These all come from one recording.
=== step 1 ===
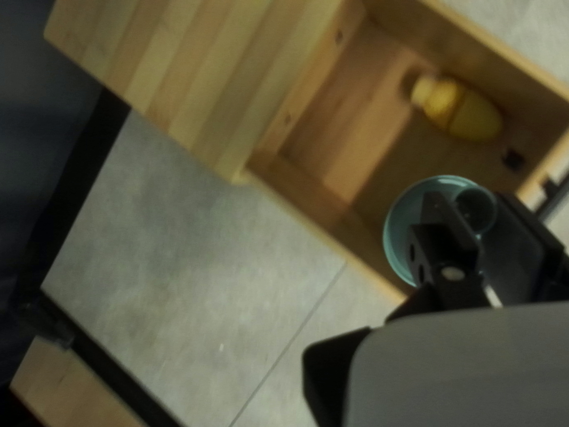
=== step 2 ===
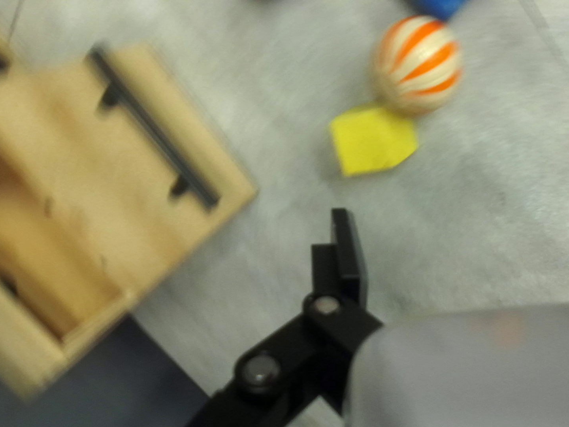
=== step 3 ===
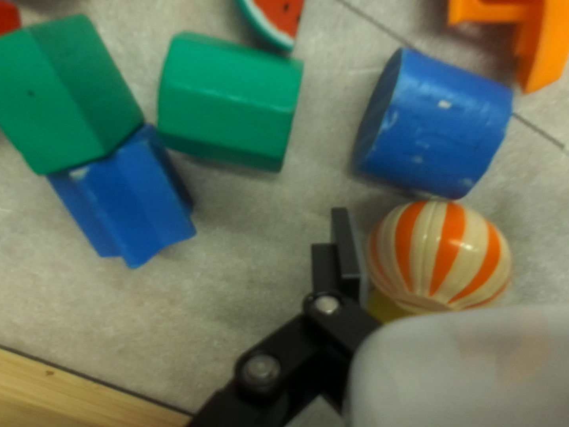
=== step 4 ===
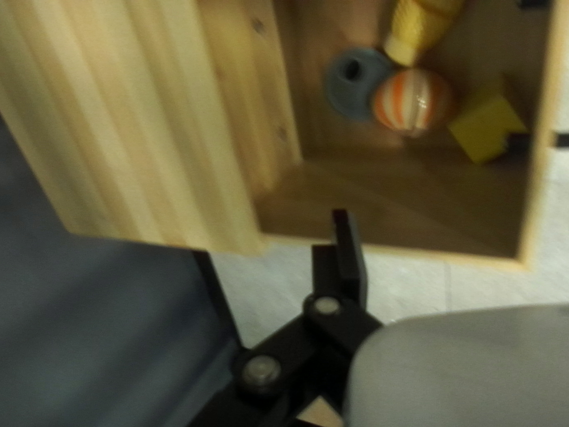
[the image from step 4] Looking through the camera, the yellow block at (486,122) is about 28.0cm away.
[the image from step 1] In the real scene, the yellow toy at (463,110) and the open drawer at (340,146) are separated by 11.6cm, point to point.
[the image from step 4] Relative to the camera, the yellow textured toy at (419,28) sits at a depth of 28.8cm.
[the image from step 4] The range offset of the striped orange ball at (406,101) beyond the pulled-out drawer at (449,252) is 8.1cm.
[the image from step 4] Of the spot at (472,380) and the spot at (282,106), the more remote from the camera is the spot at (282,106).
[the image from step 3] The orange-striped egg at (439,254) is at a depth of 14.0cm.
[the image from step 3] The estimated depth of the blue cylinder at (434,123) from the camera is 13.1cm.
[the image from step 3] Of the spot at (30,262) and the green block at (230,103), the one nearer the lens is the green block at (230,103).
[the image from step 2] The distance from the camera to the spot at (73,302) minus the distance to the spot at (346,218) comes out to 26.4cm.
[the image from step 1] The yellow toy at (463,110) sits 34.9cm from the camera.
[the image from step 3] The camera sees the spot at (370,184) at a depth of 17.6cm.
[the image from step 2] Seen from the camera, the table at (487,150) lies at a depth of 27.0cm.
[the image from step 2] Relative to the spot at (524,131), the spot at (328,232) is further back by 12.3cm.
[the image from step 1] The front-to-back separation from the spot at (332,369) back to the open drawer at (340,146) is 31.3cm.
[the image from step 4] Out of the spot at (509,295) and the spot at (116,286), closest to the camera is the spot at (509,295).
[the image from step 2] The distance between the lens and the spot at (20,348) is 41.2cm.
